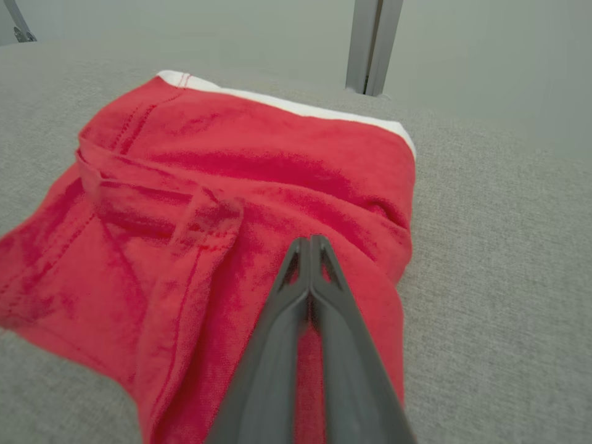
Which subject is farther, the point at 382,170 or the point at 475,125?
the point at 475,125

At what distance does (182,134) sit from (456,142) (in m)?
0.215

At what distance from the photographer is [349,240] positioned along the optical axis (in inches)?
4.64

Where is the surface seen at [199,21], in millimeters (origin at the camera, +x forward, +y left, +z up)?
(641, 205, 426)

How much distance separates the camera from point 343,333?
0.220ft

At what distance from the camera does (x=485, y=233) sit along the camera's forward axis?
17.8 centimetres

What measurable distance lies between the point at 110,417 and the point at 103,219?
0.077 m

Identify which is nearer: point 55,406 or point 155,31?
point 55,406

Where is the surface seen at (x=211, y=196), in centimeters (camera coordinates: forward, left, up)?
(10.5, 2.9, 0.9)

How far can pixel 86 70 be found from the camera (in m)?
0.324

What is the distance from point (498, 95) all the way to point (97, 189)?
2.003ft

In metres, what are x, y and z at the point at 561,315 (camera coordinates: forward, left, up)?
(0.146, -0.131, -0.046)

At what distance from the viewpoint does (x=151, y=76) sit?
31.2cm

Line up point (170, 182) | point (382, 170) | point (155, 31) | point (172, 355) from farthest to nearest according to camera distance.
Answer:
point (155, 31), point (382, 170), point (170, 182), point (172, 355)

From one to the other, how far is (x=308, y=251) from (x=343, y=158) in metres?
0.055

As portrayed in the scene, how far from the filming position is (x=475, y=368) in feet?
0.424

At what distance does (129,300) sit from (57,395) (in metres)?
0.063

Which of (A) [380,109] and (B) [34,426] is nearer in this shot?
(B) [34,426]

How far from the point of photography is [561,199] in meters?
0.203

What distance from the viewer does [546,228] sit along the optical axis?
0.183 m

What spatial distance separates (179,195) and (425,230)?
0.137m

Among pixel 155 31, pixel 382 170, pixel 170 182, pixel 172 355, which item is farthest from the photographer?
pixel 155 31

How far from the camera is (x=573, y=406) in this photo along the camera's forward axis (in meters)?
0.120
